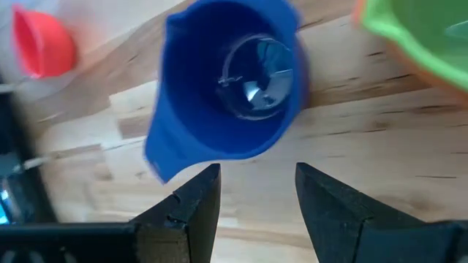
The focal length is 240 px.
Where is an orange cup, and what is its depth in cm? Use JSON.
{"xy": [44, 44], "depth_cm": 20.6}
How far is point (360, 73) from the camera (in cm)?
12.5
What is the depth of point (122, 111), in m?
0.226
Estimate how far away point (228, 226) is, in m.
0.200
